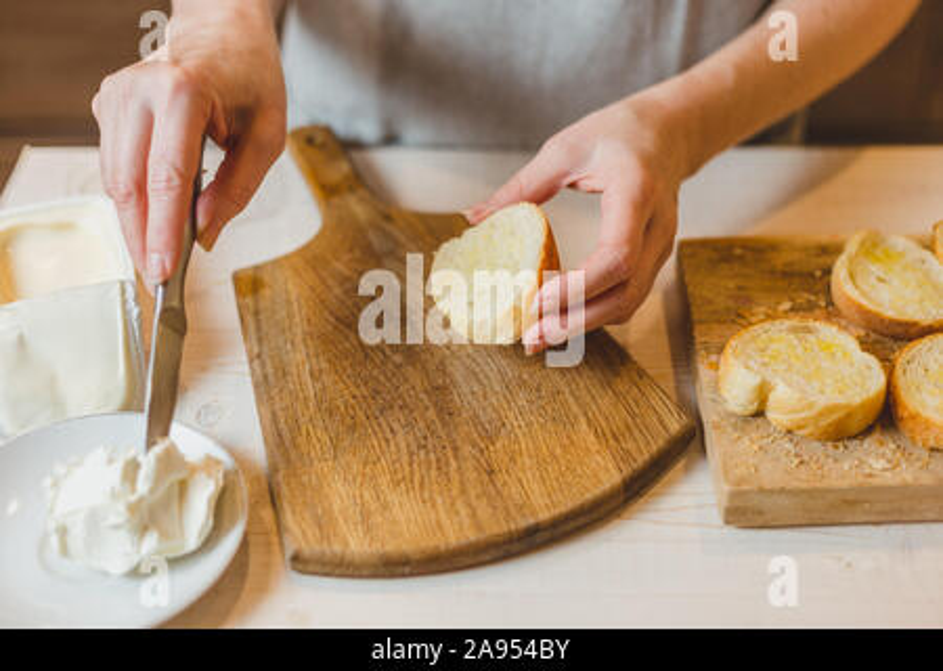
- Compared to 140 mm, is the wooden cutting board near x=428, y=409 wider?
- Yes.
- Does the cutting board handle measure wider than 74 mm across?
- No.
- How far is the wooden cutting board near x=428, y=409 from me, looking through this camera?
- 739 mm.
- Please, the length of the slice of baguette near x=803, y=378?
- 85 mm.
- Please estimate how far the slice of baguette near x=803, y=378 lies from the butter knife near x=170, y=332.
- 321 mm.
